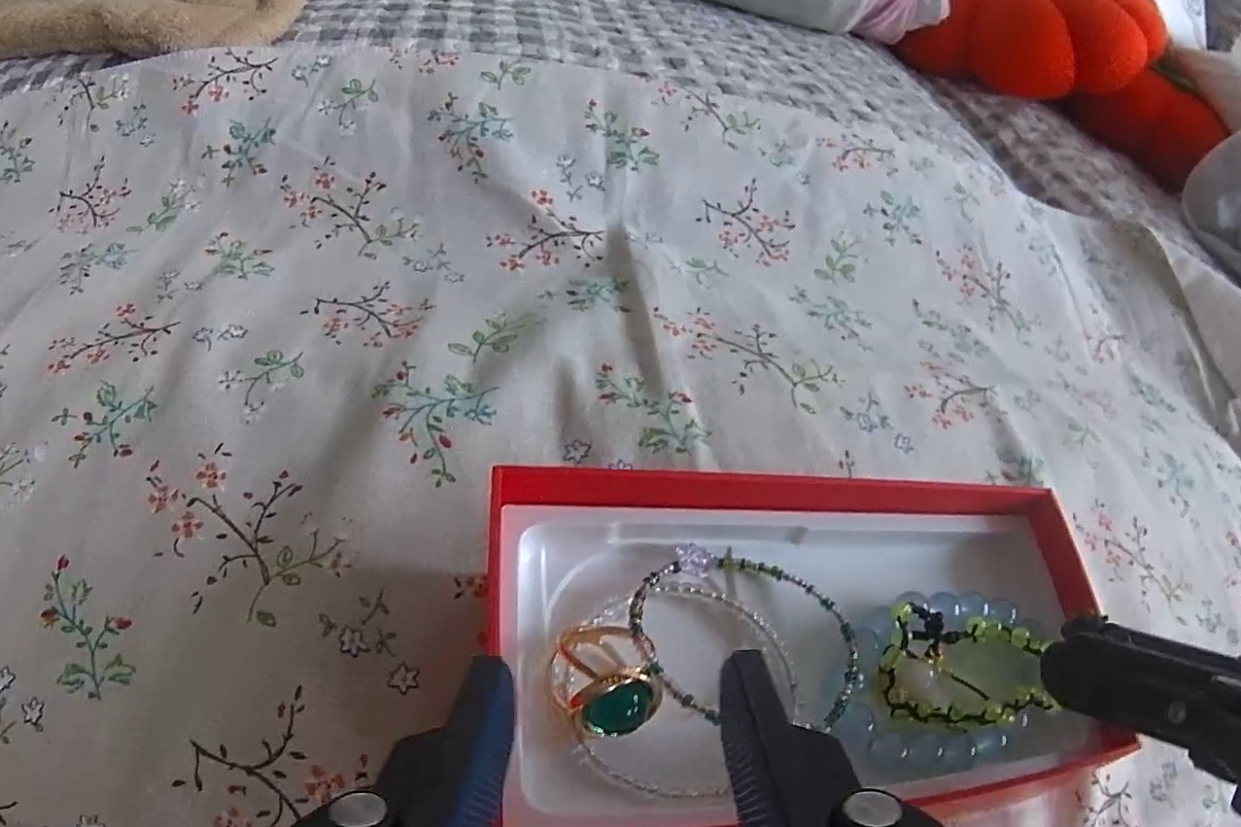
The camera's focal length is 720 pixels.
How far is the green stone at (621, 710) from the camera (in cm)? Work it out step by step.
Physical span ≈ 1.7 cm
Endpoints: (589, 730), (652, 691)
Apparent span = √((652 - 589)² + (730 - 691)²) = 74 px
Depth = focal length · physical span / apparent span = 720 · 1.7 / 74 = 16.5 cm
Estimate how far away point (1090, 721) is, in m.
0.172
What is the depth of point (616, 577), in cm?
19.0
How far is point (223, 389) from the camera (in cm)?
24.1
